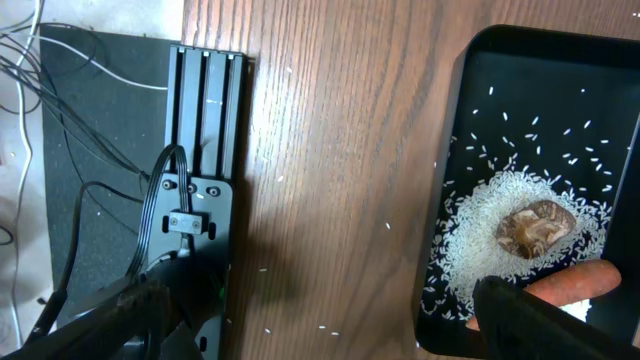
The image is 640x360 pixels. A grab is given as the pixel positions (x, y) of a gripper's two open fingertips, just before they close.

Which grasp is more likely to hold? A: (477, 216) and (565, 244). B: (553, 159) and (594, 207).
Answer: A

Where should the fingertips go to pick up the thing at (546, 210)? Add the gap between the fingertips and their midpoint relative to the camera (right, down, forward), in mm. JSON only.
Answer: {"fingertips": [[488, 252], [570, 201]], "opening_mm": 84, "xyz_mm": [185, 42, 289]}

